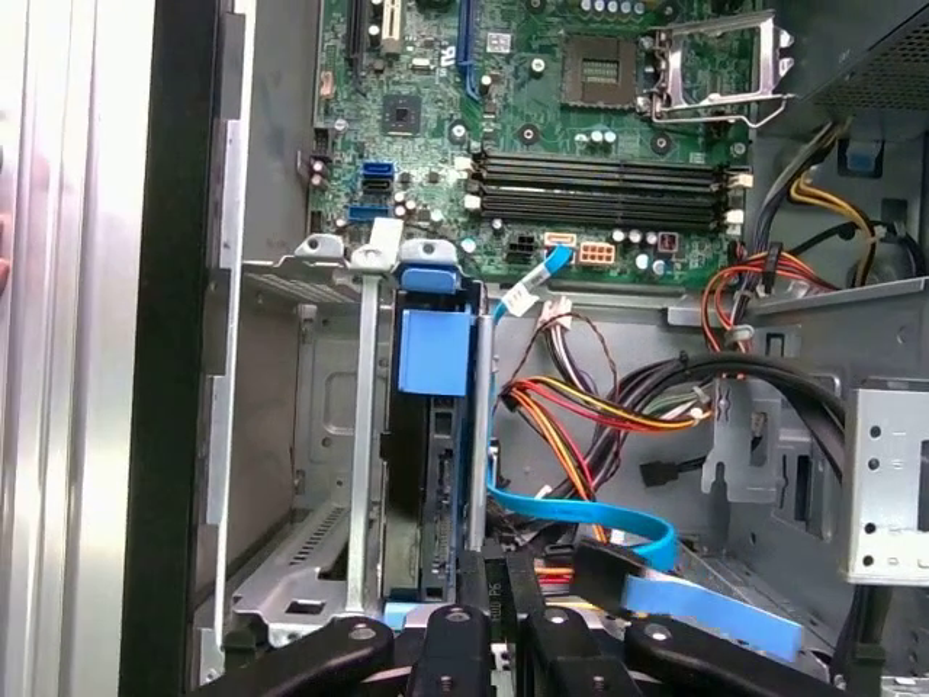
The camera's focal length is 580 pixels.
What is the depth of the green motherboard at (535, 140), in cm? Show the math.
Actual size ≈ 24.2 cm
Edges: (317, 136), (748, 144)
Size in the image = sqrt((748 - 317)^2 + (144 - 136)^2) = 431 px
Distance from the camera = focal length * actual size / size in the image = 580 * 24.2 / 431 = 32.6 cm
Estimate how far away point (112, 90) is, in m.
0.339
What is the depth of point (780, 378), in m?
0.249
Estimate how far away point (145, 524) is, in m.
0.164
